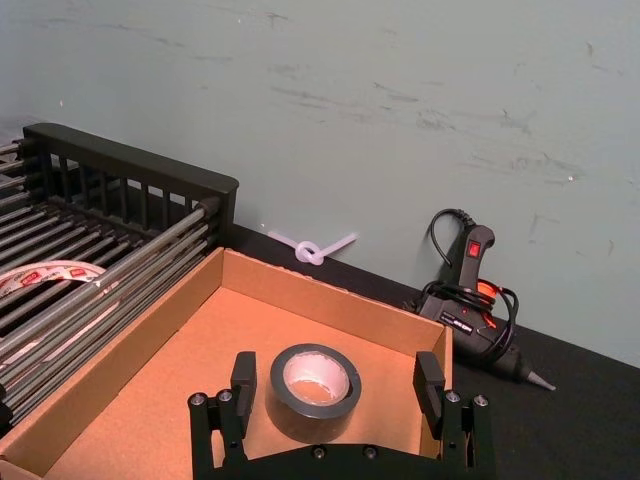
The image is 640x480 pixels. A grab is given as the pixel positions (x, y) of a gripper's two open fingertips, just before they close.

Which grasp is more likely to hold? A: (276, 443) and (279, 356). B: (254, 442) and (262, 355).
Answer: A

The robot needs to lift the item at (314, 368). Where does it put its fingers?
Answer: [[253, 381], [370, 414]]

